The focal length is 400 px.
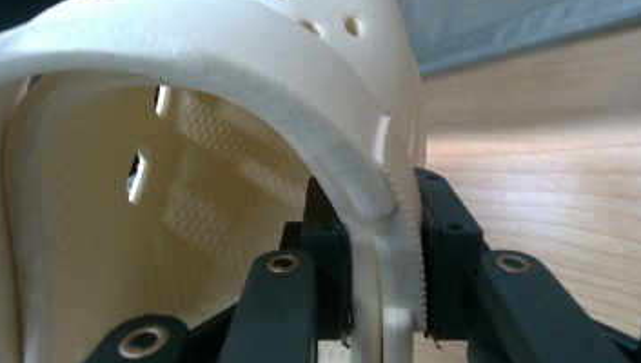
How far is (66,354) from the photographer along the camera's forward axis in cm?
10.4

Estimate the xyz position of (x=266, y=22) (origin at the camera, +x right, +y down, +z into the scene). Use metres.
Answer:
(-0.009, -0.027, 0.067)

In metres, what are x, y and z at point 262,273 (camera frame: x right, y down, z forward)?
(-0.010, 0.016, 0.070)

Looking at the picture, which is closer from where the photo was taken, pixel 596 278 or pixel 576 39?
pixel 596 278

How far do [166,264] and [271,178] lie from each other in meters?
0.052

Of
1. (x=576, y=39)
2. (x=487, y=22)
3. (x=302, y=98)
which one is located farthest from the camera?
(x=487, y=22)

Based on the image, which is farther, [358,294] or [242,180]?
[242,180]

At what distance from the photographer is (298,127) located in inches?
2.50

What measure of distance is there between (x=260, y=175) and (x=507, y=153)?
0.153 meters

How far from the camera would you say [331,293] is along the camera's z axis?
78 millimetres

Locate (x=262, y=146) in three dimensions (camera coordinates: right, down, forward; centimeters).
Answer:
(-2.4, -1.5, 16.6)

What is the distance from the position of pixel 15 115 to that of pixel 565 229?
215mm

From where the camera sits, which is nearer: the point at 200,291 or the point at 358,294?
the point at 358,294

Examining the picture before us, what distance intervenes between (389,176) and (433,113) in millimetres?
250

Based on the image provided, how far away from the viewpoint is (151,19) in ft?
0.204

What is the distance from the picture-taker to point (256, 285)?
0.067 m

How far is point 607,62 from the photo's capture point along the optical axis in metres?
0.197

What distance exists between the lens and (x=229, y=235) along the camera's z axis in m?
0.162

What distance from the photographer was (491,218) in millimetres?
228

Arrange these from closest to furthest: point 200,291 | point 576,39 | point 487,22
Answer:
1. point 200,291
2. point 576,39
3. point 487,22

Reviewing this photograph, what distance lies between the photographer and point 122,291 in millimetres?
132

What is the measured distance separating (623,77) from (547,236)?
0.289ft

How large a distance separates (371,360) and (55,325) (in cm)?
7.8
